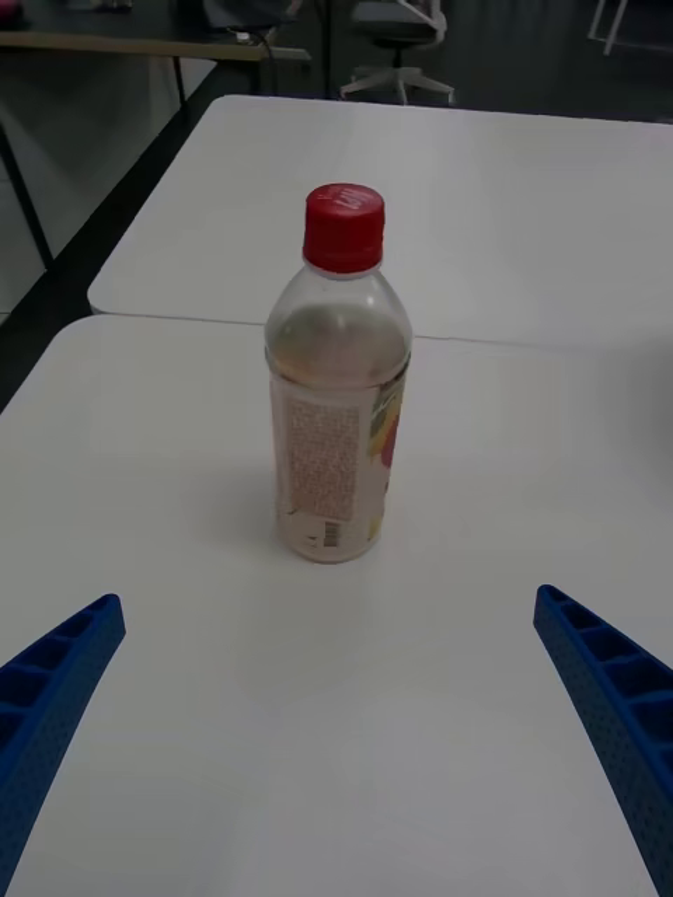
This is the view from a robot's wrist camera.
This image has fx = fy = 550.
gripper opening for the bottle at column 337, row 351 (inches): 2.3
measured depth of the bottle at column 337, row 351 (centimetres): 22.6
